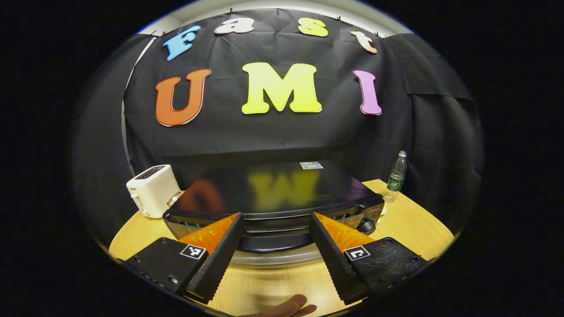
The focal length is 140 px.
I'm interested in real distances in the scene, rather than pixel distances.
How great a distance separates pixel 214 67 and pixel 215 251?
676 millimetres

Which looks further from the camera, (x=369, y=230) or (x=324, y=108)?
(x=324, y=108)

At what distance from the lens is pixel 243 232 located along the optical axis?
0.456 feet

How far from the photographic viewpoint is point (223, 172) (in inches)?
11.06

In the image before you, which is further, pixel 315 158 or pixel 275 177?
pixel 315 158

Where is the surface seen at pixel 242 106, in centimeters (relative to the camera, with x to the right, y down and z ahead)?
(-14.2, -23.3, 47.6)

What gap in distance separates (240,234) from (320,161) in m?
0.262

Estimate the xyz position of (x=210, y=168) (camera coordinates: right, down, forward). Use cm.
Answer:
(-27.7, 3.5, 51.4)

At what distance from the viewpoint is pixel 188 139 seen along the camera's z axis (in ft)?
1.550

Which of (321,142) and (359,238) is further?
(321,142)

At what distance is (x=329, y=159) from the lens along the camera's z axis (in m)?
0.571

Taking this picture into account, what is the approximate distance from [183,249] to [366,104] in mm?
759

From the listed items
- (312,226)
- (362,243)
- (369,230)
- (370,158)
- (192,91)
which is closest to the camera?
(362,243)

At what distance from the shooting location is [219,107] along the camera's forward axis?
46.4cm

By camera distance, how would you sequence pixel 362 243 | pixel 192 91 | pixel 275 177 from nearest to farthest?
pixel 362 243
pixel 275 177
pixel 192 91

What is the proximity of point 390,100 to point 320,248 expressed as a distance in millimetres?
863

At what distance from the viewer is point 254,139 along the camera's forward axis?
51.0 cm

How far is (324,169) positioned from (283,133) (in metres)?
0.287

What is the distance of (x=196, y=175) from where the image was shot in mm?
513

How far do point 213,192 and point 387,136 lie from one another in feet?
2.658

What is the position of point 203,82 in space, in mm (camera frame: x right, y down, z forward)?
(-314, -367, 428)

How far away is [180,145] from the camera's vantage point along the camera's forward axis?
47.2 centimetres

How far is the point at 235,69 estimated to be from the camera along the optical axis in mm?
439
